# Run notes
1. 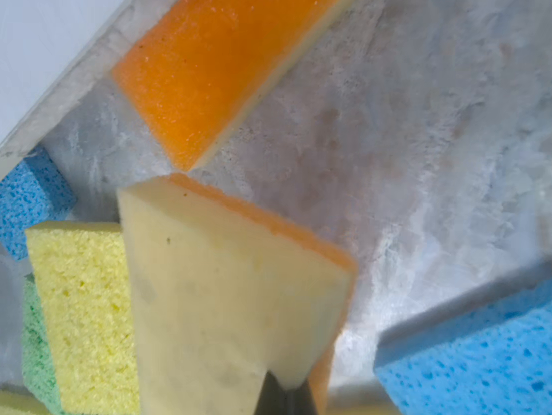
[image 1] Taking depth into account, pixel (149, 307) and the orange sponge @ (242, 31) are 10 cm apart.
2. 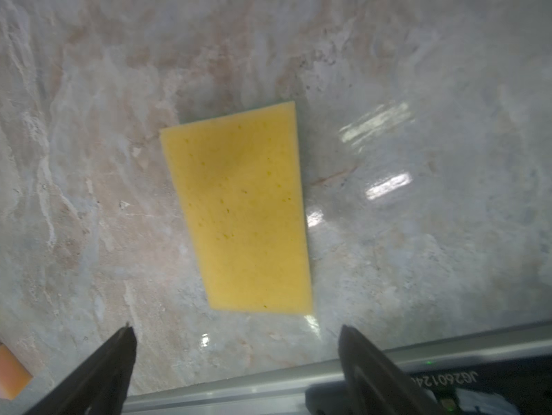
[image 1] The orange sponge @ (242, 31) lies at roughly 13 cm from the camera.
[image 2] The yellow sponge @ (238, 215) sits 13 cm from the camera.
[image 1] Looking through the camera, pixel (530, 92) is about 11 cm away.
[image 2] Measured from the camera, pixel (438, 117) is 12 cm away.
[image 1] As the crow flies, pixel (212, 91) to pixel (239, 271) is 8 cm.
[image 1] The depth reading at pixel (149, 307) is 11 cm.
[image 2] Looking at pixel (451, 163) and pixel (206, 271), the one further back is pixel (206, 271).
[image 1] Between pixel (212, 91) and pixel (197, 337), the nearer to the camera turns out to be pixel (197, 337).
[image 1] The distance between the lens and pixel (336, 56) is 13 cm.
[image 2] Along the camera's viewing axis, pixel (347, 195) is 14 cm out.
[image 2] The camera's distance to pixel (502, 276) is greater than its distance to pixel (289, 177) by 3 cm.
